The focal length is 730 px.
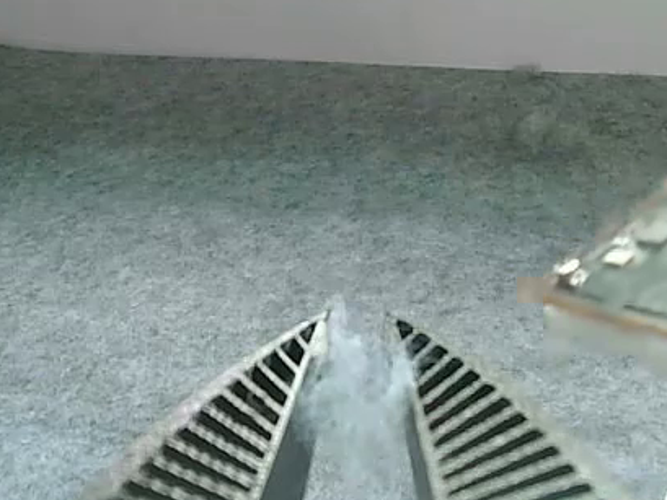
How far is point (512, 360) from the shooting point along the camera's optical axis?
335 millimetres

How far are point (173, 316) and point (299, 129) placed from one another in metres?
0.199

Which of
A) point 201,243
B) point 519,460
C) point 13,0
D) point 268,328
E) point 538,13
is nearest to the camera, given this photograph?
point 519,460

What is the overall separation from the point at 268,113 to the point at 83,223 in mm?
167

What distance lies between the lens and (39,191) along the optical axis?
19.04 inches

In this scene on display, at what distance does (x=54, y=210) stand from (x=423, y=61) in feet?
0.983

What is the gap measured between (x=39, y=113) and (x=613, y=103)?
0.431 meters

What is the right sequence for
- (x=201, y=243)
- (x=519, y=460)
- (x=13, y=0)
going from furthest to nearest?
1. (x=13, y=0)
2. (x=201, y=243)
3. (x=519, y=460)

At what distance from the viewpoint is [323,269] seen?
39.5 cm

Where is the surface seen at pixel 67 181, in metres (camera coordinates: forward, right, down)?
(0.490, -0.174, -0.045)

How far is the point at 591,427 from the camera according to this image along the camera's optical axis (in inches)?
11.97

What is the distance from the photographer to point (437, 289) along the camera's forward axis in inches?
14.75

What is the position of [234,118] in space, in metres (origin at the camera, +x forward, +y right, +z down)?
(0.545, -0.074, -0.098)

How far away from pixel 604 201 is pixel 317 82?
0.257 m

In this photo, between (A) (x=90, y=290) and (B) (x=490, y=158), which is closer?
(A) (x=90, y=290)

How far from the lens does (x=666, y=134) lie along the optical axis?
473 millimetres

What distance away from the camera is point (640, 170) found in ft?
1.458

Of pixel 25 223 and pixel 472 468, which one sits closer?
pixel 472 468

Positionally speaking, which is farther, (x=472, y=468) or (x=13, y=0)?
(x=13, y=0)

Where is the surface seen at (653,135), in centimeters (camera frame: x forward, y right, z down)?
(47.5, 20.9, -7.5)

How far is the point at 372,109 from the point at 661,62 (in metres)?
0.214

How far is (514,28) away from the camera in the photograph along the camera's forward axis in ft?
1.777

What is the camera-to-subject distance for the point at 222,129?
0.532 meters
